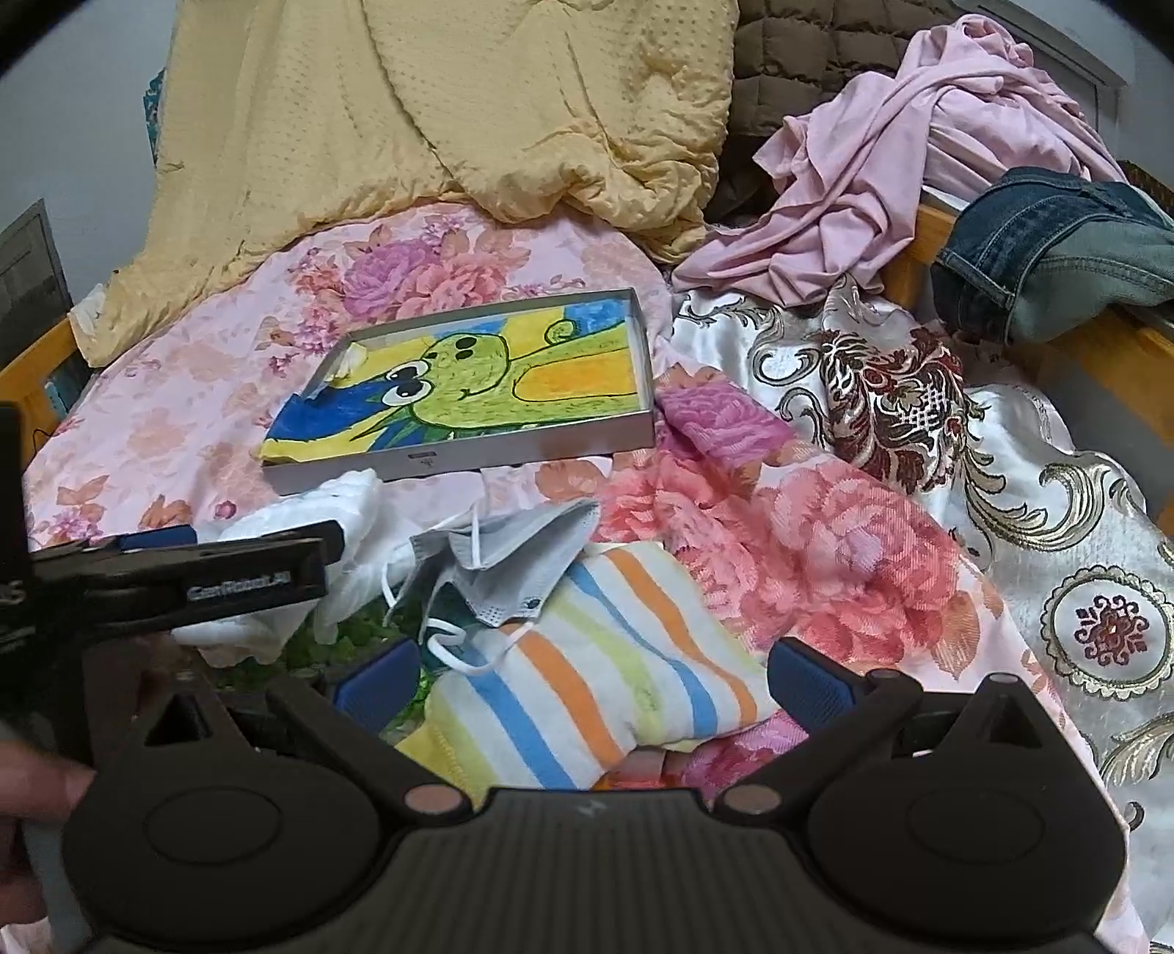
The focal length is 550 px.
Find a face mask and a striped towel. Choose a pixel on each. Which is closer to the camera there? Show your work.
Face mask: pixel (467, 584), depth ~ 23.5 cm
Striped towel: pixel (625, 660), depth ~ 20.2 cm
Depths: 20.2 < 23.5
Answer: striped towel
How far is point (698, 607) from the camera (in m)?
0.260
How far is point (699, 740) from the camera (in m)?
0.202
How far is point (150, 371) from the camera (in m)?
0.502
